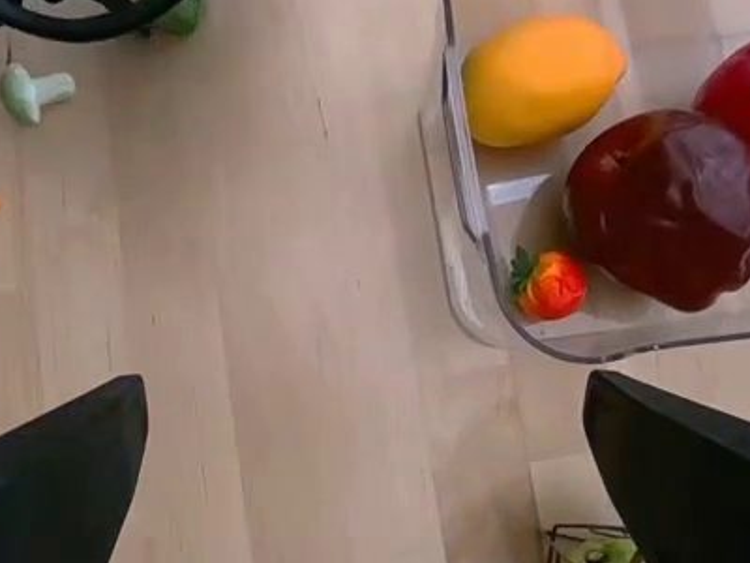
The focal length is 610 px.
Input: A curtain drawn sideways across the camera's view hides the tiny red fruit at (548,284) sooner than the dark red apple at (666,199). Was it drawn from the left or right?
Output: left
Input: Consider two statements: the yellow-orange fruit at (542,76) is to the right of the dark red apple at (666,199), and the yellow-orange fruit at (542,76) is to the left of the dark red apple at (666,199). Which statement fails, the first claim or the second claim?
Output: the first claim
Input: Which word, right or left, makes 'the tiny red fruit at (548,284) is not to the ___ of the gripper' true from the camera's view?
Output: left
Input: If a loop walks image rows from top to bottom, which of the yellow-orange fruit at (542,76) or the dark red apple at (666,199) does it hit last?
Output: the dark red apple
